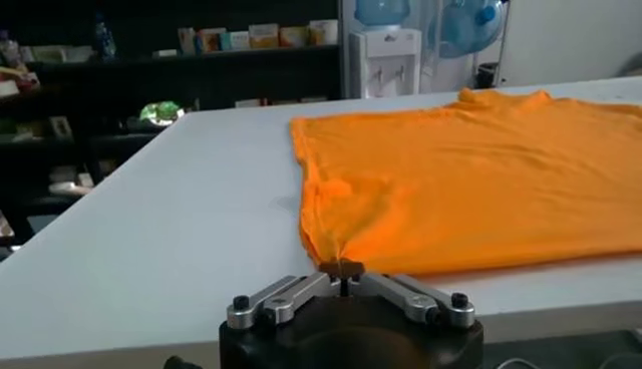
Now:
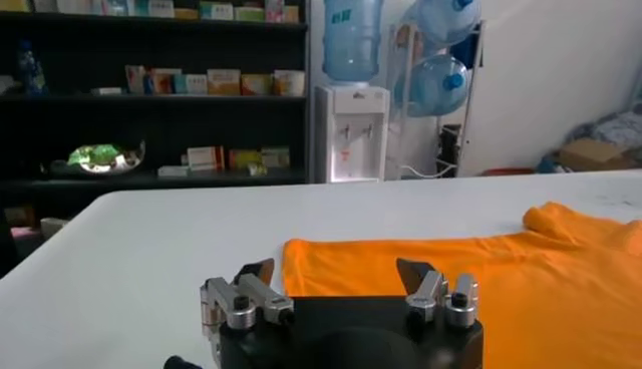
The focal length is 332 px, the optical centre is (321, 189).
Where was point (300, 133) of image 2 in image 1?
[336, 82]
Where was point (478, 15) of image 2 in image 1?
out of view
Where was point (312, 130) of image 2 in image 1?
[347, 77]
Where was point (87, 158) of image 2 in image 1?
[154, 114]
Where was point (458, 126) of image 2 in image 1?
[495, 64]
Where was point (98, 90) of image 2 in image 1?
[158, 53]
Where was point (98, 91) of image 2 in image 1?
[158, 54]
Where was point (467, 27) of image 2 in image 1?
out of view
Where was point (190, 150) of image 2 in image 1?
[237, 103]
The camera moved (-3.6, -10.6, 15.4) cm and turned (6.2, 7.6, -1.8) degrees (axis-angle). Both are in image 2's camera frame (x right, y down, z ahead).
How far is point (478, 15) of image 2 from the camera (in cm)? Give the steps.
Match in image 1: out of view, so can't triangulate
Estimated depth ≈ 137.7 cm
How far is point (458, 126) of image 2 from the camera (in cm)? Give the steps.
Match in image 1: (495, 64)
Lens distortion: small
Corrected for the turn = (495, 64) rotated by (-6.2, -7.6, 1.8) degrees = (441, 114)
Disparity in x = 441 − 458 = -17 px
Pixels from centre = 441 − 321 = 120 px
Depth = (focal length × move right − pixels from centre × move ahead) ÷ disparity = (332 × (-3.6) − 120 × 15.4) ÷ (-17) = (-1195.2 − 1848) ÷ (-17) = -3043.2 ÷ (-17) = 179.0 cm
